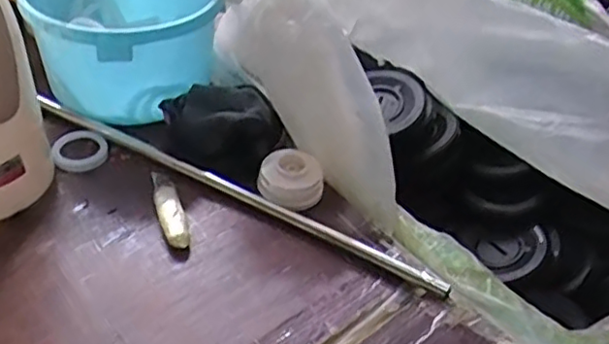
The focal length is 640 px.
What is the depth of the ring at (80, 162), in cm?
70.1
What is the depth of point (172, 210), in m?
0.64
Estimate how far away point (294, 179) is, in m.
0.66
